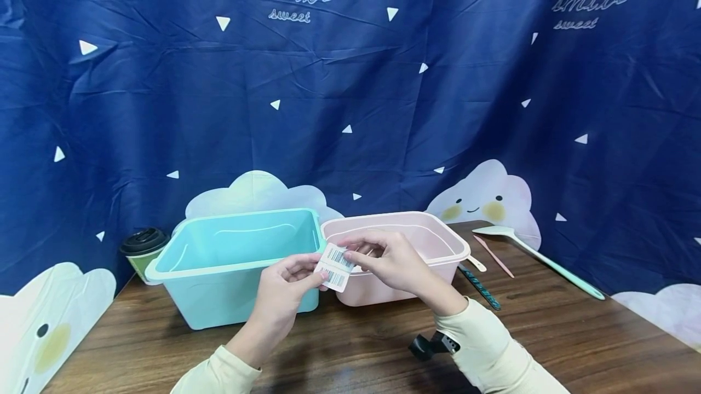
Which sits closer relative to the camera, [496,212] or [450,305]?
[450,305]

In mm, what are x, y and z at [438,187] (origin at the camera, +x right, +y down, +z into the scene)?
(258, -27, 713)

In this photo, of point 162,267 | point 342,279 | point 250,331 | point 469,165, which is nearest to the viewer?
point 250,331

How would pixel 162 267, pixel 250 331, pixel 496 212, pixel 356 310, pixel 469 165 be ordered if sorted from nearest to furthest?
pixel 250 331 < pixel 162 267 < pixel 356 310 < pixel 469 165 < pixel 496 212

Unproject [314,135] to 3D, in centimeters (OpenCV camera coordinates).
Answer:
(-7.1, -15.9, 61.4)

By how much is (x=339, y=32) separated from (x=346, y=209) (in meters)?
0.459

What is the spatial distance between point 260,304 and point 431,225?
436 mm

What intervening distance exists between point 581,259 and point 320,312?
59.1 cm

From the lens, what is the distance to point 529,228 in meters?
0.708

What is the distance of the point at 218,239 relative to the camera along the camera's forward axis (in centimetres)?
60.1

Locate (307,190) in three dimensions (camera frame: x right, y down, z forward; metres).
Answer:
(-0.094, -0.018, 0.679)

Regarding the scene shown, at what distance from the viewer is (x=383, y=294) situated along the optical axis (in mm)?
511

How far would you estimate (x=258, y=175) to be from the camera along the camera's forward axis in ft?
2.042

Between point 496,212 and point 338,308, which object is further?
point 496,212

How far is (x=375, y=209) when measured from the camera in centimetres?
73.9

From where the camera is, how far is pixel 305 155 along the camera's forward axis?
2.094 ft

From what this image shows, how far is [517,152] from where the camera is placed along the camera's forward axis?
0.691 metres

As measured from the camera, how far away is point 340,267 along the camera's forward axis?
0.377 meters

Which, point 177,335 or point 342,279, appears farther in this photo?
point 177,335

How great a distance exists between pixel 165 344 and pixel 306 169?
471mm

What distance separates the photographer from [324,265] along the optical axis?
373 mm

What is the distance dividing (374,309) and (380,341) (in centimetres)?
8.1

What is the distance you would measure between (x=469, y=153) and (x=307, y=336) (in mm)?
586
